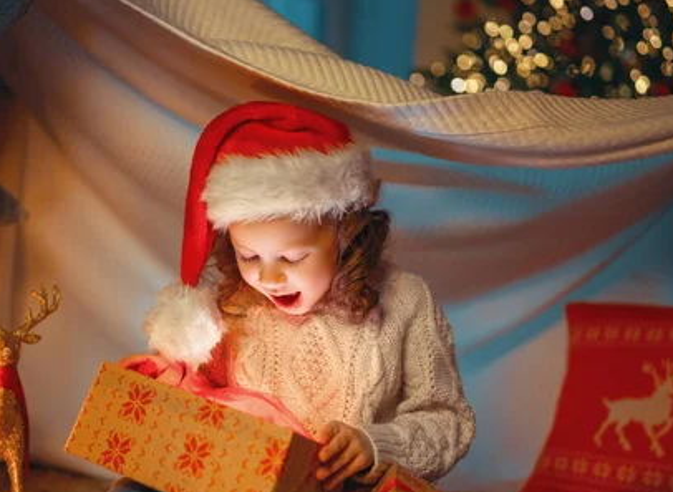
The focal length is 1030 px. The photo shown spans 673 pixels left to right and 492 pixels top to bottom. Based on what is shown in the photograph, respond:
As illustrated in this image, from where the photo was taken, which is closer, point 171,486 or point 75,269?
point 171,486

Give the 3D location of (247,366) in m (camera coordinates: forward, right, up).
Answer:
(1.31, -0.11, -0.15)

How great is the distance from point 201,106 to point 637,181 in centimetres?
78

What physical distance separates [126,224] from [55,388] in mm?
320

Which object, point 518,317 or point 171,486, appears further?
point 518,317

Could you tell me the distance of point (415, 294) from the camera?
52.4 inches

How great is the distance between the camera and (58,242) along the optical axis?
5.78 ft

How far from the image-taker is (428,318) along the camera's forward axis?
132cm

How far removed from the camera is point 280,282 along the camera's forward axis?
1192 mm

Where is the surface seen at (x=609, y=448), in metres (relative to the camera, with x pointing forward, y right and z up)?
(1.73, 0.46, -0.34)

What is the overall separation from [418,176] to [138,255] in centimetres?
49

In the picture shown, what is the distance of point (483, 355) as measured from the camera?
75.7 inches

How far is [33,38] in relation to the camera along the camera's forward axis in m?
1.55

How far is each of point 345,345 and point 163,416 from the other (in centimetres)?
31

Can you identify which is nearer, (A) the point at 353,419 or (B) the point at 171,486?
(B) the point at 171,486

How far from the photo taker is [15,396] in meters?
1.28

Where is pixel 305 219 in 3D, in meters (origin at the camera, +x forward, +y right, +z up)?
(1.20, -0.04, 0.03)

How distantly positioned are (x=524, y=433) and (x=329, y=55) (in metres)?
0.89

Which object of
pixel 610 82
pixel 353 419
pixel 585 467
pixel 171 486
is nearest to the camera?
pixel 171 486

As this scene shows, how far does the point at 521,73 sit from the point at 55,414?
1356 mm

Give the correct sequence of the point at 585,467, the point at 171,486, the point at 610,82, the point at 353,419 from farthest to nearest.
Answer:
1. the point at 610,82
2. the point at 585,467
3. the point at 353,419
4. the point at 171,486

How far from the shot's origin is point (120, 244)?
1743mm

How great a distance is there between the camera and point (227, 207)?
1180mm
